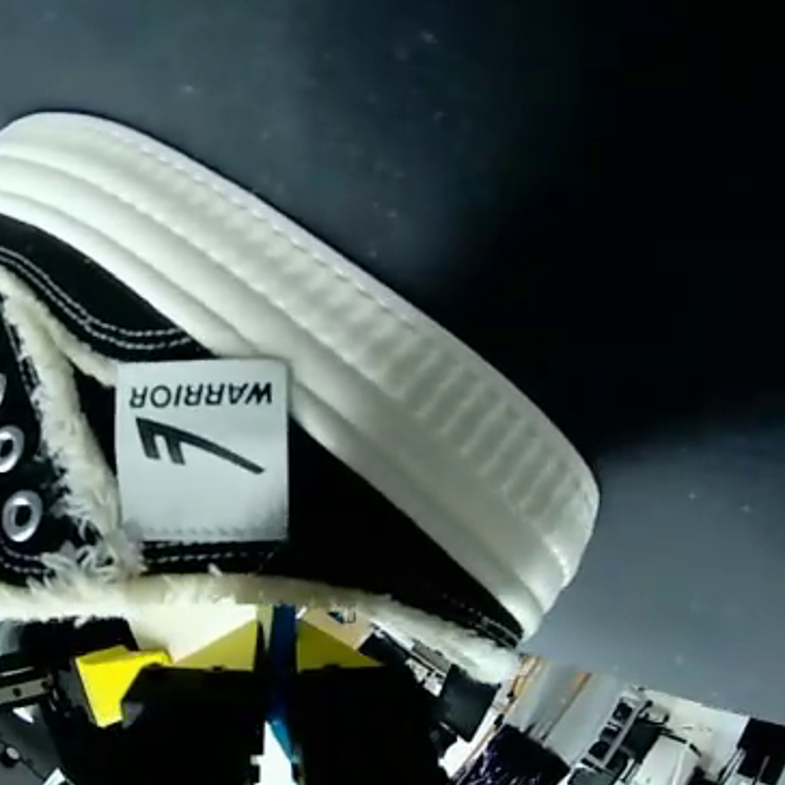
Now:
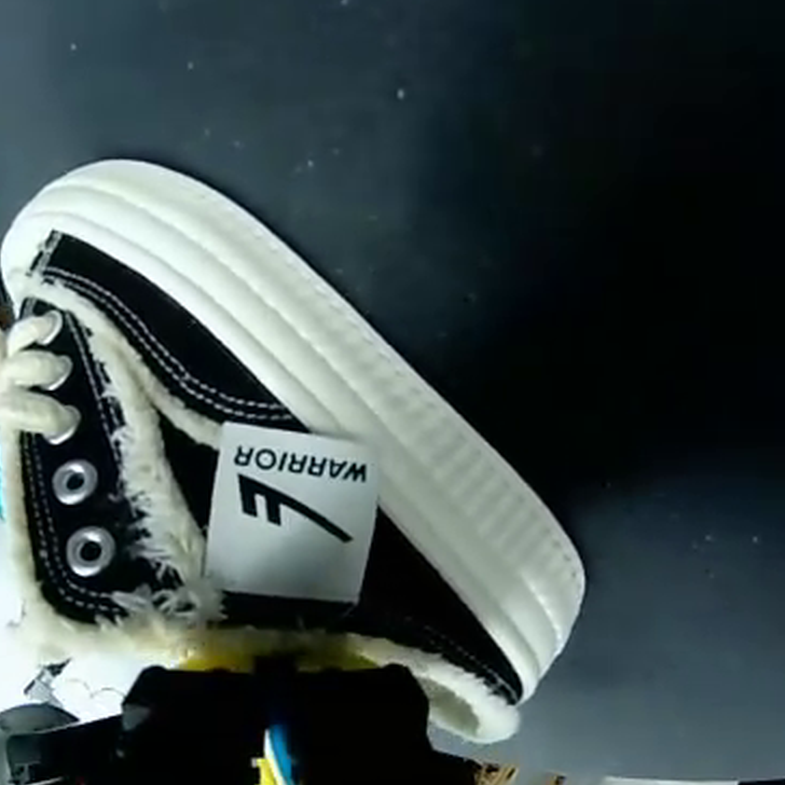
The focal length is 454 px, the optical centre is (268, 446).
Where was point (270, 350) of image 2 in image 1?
[185, 278]
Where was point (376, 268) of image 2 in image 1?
[282, 173]
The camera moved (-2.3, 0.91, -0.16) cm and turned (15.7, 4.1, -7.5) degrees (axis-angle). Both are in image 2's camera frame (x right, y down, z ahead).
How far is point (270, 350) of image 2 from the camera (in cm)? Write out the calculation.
Same point in image 1: (185, 278)
Lens distortion: too large to triangulate
Depth by eye ≈ 10.4 cm
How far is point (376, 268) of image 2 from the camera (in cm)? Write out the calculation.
Same point in image 1: (282, 173)
Lens distortion: too large to triangulate
Depth by eye ≈ 10.0 cm
